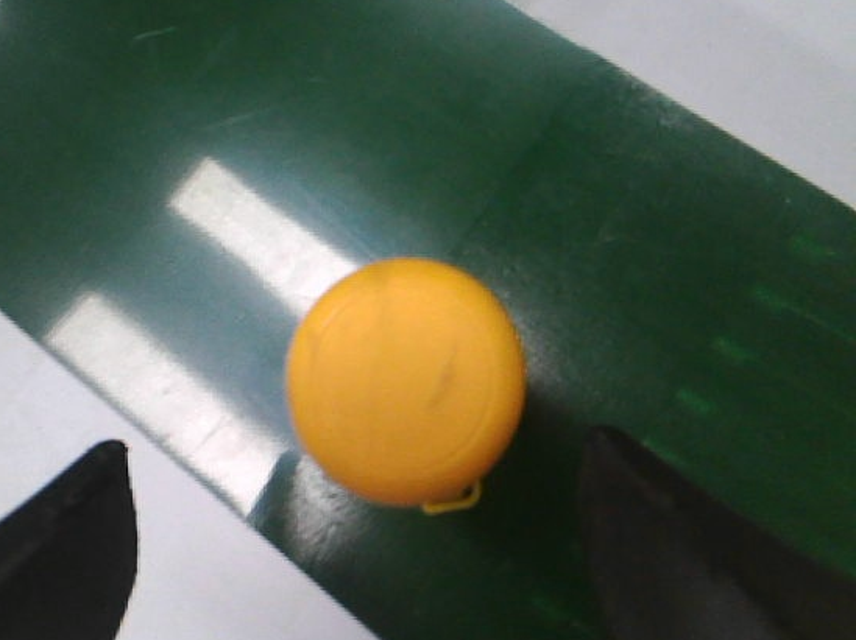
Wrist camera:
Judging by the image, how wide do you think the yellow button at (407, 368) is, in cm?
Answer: 3.9cm
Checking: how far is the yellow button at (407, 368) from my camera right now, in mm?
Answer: 120mm
